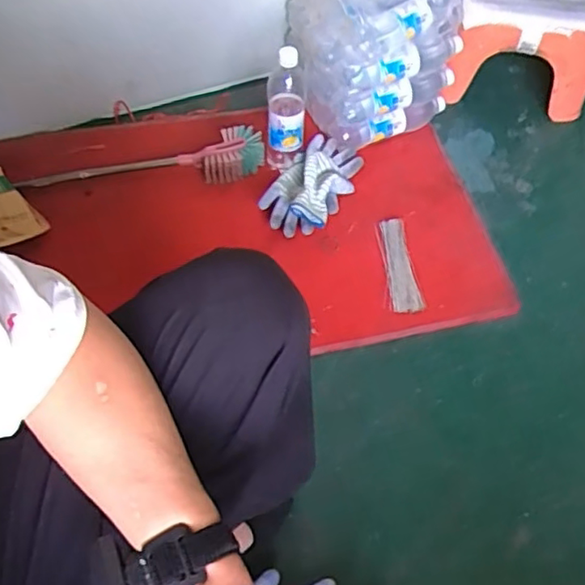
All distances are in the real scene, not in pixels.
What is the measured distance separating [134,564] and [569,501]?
2.192 ft

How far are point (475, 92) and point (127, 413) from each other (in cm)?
113.9

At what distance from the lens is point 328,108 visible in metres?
1.248

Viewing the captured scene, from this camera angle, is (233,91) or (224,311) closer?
(224,311)

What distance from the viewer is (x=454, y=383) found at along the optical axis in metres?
0.937

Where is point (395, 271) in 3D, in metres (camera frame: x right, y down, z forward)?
(0.171, -0.035, 1.028)

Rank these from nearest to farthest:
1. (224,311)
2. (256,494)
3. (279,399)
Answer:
(224,311), (279,399), (256,494)

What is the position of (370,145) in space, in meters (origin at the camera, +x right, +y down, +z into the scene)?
(0.152, -0.285, 1.194)

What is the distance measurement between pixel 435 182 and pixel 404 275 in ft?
0.746

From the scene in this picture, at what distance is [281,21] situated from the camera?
1.293m

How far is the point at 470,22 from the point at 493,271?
0.502m

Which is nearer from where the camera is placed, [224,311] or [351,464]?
[224,311]

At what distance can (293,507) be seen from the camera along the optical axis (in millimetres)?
834

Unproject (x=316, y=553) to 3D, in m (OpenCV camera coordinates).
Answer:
(0.031, 0.335, 0.791)

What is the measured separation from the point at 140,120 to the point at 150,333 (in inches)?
36.09

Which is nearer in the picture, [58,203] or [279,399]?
[279,399]

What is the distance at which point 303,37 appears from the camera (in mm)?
1223

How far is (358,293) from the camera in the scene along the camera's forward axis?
1.012 m

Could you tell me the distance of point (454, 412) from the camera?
913 mm

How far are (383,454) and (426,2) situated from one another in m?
0.766

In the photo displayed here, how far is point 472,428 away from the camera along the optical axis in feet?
2.947

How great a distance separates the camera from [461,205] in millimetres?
1117

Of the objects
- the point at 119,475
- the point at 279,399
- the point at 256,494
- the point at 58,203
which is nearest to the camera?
the point at 119,475
